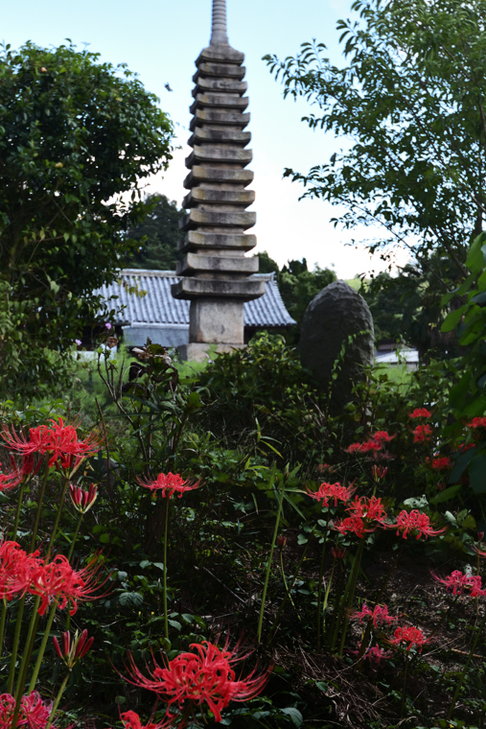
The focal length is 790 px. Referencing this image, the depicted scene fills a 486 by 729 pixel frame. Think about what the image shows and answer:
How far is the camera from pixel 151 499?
304 centimetres

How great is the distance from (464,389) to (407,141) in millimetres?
6087

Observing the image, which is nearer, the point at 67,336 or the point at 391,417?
the point at 391,417

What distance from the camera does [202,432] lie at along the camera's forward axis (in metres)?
5.12

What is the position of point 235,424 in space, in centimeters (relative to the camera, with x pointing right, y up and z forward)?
(-6, -47, 618)

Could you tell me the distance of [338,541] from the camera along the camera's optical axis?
2.74m

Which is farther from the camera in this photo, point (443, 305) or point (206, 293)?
point (206, 293)

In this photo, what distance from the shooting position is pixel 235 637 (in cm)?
259

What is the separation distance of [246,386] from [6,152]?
3312 mm

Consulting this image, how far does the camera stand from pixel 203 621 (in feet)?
8.14

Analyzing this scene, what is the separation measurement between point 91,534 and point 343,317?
4300 mm

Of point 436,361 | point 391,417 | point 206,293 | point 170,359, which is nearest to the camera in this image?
point 170,359

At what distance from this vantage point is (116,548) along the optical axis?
307cm

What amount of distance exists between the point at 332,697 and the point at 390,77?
8.82 m

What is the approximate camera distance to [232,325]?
12.9 metres

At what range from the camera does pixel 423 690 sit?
8.40 ft

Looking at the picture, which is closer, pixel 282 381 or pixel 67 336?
pixel 282 381

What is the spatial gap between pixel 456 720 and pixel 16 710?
181cm

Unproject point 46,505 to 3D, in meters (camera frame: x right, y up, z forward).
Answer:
(-0.86, -0.62, 3.43)

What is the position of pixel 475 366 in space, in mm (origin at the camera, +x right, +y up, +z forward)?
(1315, -16, 4459)

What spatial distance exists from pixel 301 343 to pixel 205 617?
458cm

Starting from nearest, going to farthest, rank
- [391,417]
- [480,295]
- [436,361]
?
[480,295] → [391,417] → [436,361]

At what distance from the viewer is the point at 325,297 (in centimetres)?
714
